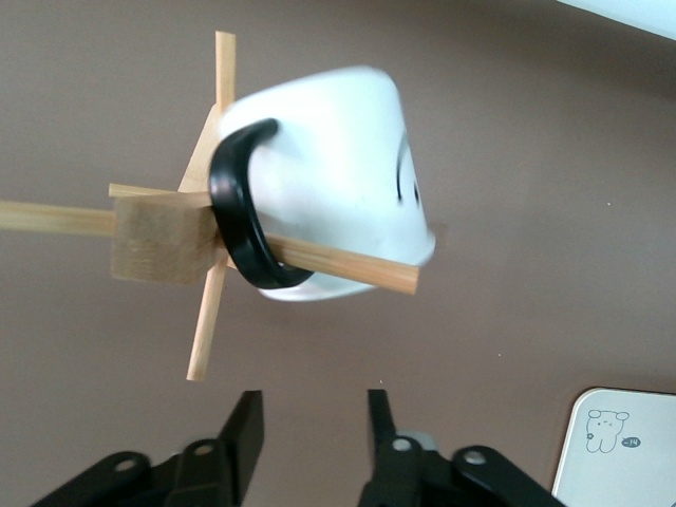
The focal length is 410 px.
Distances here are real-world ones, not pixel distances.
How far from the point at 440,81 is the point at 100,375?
Looks like 50.8 centimetres.
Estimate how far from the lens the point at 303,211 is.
The depth is 17.3 centimetres.
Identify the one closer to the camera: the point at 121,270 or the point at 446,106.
the point at 121,270
